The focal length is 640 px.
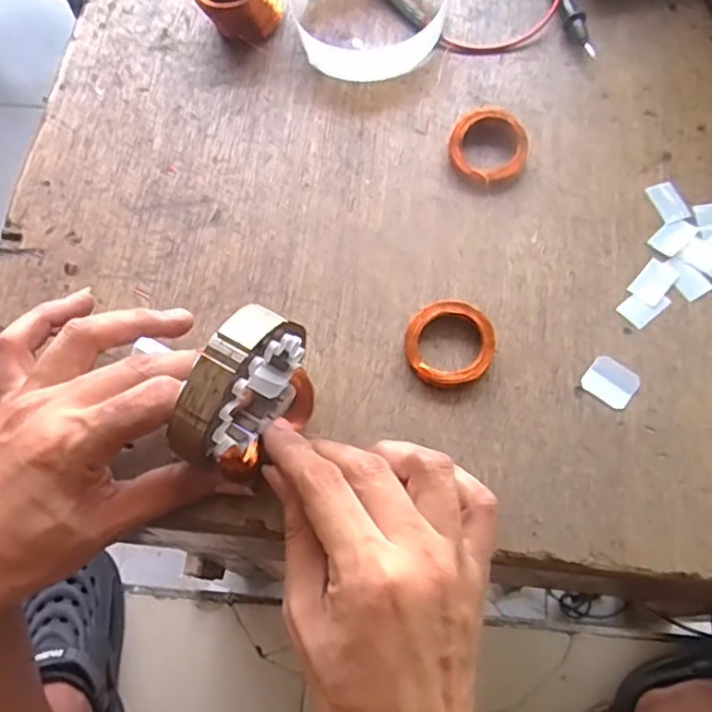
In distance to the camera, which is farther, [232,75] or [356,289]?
[232,75]

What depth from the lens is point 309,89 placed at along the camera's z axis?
398 millimetres

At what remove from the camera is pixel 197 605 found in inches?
29.54

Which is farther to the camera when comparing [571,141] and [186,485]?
[571,141]

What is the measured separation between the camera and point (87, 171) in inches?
15.01

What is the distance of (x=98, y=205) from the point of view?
0.37 m

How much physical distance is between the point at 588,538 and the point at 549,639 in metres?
0.51

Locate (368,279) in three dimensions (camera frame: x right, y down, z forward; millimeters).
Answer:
(6, -41, 347)

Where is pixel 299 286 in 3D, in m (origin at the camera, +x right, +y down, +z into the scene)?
(-0.030, -0.037, 0.346)

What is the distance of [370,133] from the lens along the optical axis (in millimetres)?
384

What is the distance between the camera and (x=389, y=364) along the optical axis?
0.33 m

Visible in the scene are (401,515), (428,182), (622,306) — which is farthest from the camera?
(428,182)

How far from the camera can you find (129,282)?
352 mm

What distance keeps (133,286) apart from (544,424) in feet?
0.74

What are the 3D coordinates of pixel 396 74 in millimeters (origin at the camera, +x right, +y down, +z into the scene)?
(25, -172, 399)

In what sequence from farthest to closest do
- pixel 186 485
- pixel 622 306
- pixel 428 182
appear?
pixel 428 182, pixel 622 306, pixel 186 485

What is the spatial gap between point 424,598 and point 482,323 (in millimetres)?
143

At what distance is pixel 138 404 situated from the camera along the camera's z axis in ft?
0.86

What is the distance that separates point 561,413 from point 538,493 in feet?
0.14

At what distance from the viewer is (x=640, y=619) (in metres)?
0.84

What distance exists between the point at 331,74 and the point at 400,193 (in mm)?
96

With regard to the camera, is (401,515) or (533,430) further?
(533,430)

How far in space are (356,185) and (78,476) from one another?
0.21m
